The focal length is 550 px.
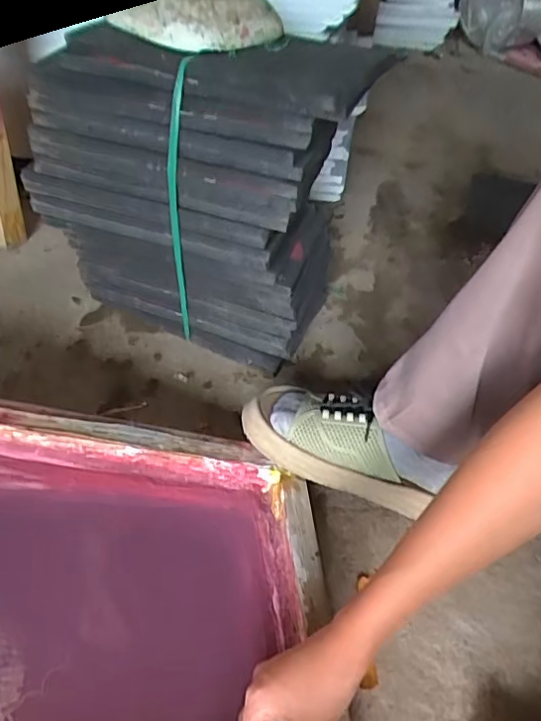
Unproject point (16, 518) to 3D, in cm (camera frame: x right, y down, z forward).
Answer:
(-20.4, 12.7, 44.2)

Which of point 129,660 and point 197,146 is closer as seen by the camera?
point 129,660

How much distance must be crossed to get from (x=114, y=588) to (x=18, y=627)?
0.07 meters

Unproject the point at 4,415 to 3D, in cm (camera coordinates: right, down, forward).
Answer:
(-22.2, 4.6, 46.0)

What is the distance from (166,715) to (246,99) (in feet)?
1.63

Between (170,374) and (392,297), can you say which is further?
(392,297)

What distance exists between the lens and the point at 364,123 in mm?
1108

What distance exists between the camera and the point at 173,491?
522 millimetres

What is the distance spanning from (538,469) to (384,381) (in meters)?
0.17

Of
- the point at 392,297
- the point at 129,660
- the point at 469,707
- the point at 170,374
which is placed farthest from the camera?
the point at 392,297

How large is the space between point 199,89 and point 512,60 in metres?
1.62

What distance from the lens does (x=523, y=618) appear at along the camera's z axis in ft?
1.63

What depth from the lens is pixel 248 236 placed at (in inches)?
22.07

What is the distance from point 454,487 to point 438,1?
2.04 meters

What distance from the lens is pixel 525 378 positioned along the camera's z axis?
0.40 meters

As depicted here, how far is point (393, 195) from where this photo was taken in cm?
104.4

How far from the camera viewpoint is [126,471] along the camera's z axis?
50.9 cm

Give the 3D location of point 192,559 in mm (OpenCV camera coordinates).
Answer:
(-68, 174, 484)

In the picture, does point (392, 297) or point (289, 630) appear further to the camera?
point (392, 297)

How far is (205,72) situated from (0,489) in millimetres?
420

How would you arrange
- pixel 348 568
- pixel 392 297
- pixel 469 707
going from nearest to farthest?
pixel 469 707 < pixel 348 568 < pixel 392 297

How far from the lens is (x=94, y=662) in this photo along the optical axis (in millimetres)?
394

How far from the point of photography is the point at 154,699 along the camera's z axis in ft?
1.28
